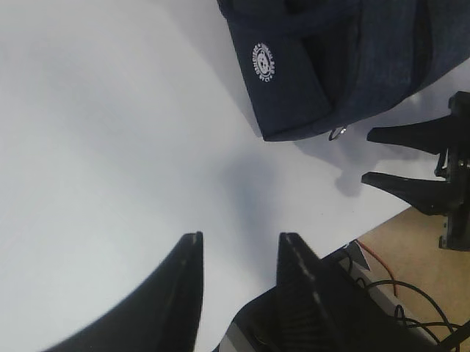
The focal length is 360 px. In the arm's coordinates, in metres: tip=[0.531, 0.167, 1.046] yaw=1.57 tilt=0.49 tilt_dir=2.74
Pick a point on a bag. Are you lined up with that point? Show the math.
Bag: pixel (330, 59)
Where the gripper would land: (188, 218)
Gap right in the picture: about 0.087 m
Gap up in the picture: about 0.119 m
Picture right, in the arm's axes = (cos(yaw), sin(yaw)) = (cos(1.57), sin(1.57)) = (0.001, 1.000)
Picture up, in the arm's axes = (-sin(yaw), cos(yaw)) = (-1.000, 0.001)
Move = gap right * picture right + gap up * picture up = 0.087 * (0.001, 1.000) + 0.119 * (-1.000, 0.001) = (-0.119, 0.087) m
Target = tip + move = (0.531, 0.167) + (-0.119, 0.087) = (0.412, 0.254) m
Length of the move = sqrt((-0.119)^2 + 0.087^2) = 0.147 m
Lined up (within 0.02 m)? 0.147 >= 0.02, so no
